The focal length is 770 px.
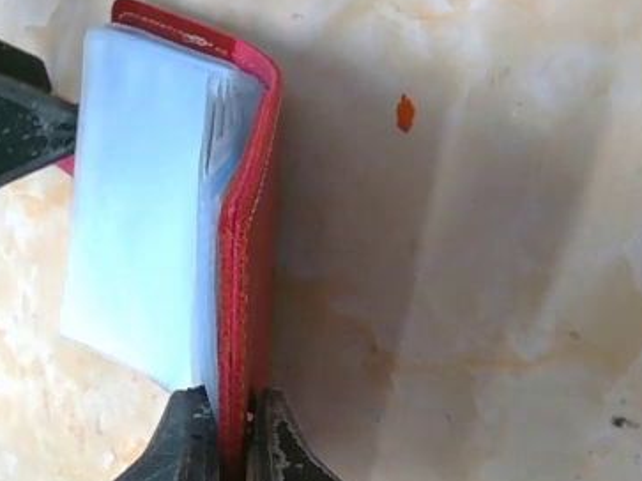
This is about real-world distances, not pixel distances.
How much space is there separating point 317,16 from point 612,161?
77mm

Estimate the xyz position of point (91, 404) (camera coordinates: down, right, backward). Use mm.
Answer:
(58, -82, -263)

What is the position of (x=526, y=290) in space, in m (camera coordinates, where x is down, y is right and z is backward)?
(0.010, 0.038, -0.148)

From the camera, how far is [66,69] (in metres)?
0.26

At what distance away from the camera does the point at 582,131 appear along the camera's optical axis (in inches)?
5.48

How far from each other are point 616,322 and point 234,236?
68 millimetres

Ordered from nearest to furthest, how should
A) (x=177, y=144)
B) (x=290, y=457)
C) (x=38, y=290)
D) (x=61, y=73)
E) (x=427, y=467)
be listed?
(x=290, y=457) → (x=427, y=467) → (x=177, y=144) → (x=61, y=73) → (x=38, y=290)

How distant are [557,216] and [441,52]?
0.04 metres

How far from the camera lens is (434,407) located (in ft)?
0.54

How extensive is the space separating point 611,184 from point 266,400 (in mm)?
70

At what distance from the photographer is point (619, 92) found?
0.441ft

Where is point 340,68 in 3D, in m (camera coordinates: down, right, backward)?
(-0.038, 0.004, -0.176)

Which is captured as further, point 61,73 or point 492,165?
point 61,73

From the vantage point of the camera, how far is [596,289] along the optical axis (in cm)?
13.8

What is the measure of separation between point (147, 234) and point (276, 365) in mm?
48

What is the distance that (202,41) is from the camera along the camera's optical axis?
20.0cm

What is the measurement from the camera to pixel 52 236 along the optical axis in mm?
275

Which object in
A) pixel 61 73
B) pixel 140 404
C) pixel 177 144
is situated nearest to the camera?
pixel 177 144

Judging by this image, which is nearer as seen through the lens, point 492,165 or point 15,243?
point 492,165

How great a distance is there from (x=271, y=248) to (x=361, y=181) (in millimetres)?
28

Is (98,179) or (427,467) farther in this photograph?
(98,179)

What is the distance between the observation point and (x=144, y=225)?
19.9cm

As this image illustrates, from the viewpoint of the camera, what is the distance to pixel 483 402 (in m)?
0.15
